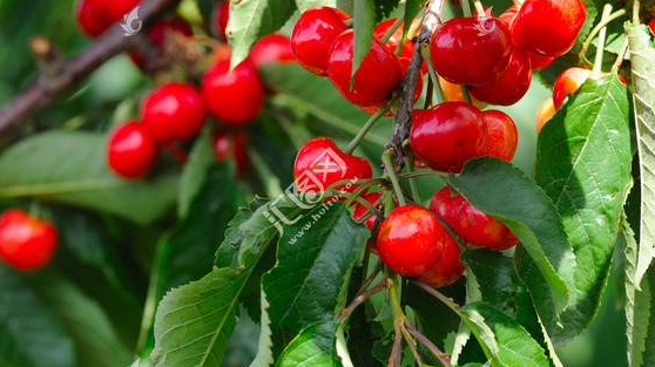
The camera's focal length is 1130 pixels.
Before I pick it up, is the ripe red cherry @ (471, 51) wider than 0.8 cm?
yes

Can you tell how far the ripe red cherry @ (471, 51) is from the camera? (Unit: cm)
29.4

Say the depth of the green leaf @ (586, 190). (Unit: cm)
29.8

